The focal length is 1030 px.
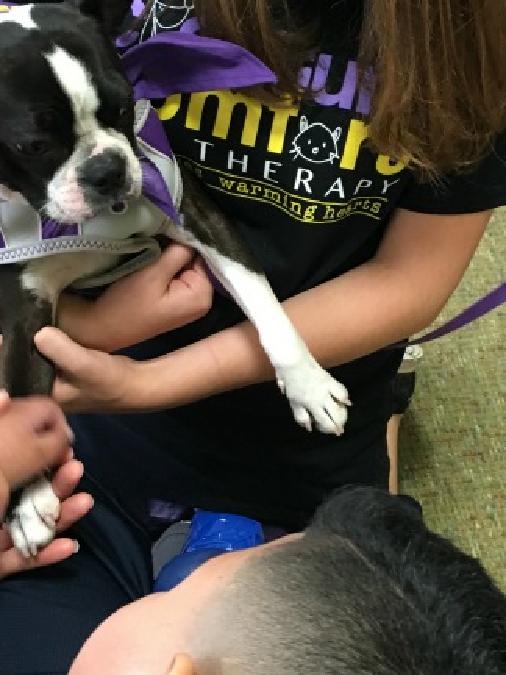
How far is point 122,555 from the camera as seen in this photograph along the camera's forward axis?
4.02ft

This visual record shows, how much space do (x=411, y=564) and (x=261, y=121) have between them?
0.53 m

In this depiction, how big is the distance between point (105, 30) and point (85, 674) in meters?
0.60

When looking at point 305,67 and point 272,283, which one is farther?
point 272,283

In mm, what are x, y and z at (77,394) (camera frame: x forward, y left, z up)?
(1087, 180, -59)

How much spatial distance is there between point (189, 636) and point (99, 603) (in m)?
0.52

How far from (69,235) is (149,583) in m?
0.44

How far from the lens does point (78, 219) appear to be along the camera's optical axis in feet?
3.29

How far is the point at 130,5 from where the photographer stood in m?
1.02

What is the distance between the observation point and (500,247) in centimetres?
214

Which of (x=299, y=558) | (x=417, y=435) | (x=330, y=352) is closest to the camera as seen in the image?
(x=299, y=558)

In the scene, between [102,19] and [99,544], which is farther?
[99,544]

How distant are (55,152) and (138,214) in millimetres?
110

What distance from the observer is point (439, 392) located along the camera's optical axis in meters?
1.87

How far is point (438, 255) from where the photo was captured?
1157 millimetres

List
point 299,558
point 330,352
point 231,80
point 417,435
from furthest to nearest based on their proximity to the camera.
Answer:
point 417,435
point 330,352
point 231,80
point 299,558

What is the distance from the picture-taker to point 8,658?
1.05m

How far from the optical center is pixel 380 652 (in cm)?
59

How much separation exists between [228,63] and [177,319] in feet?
0.96

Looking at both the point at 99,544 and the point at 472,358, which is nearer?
the point at 99,544

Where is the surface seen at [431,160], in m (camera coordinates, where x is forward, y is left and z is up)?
(1.01, -0.18, 0.18)

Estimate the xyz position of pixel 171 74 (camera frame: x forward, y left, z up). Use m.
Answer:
(0.99, 0.08, 0.25)

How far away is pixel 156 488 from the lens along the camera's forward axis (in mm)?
1311
